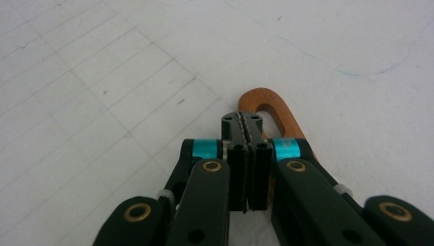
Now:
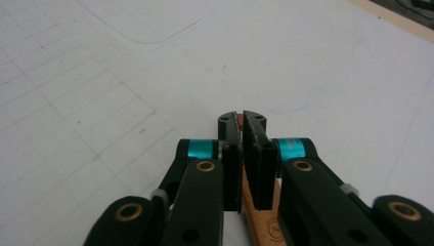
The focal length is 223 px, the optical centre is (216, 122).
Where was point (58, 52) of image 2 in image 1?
[77, 10]
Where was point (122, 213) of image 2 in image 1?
on the gripper
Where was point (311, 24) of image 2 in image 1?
out of view
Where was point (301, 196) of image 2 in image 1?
on the gripper
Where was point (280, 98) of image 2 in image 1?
[357, 57]
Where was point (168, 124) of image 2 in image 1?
[213, 93]
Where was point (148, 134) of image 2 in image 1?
[189, 106]
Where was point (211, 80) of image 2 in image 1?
[263, 36]
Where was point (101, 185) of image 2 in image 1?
[136, 168]
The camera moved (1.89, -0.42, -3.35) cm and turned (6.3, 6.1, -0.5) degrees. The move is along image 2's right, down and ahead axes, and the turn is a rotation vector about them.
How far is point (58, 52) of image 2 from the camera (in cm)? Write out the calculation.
Match in image 1: (77, 10)
Lens distortion: small
Without the rotation = (77, 10) rotated by (-6.3, -6.1, 0.5) degrees = (51, 31)
Shift in y = 31 - 52 = -21 px
Pixels from centre = 31 - 122 = -91 px
Depth = (focal length · move down - pixels from centre · move ahead) / shift = (223 · (-0.42) - (-91) · (-3.35)) / (-21) = (-93.66 - 304.85) / (-21) = -398.51 / (-21) = 19.0 cm
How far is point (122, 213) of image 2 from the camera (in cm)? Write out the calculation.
Match in image 1: it moves with the camera, so can't triangulate
Depth by eye ≈ 5.2 cm
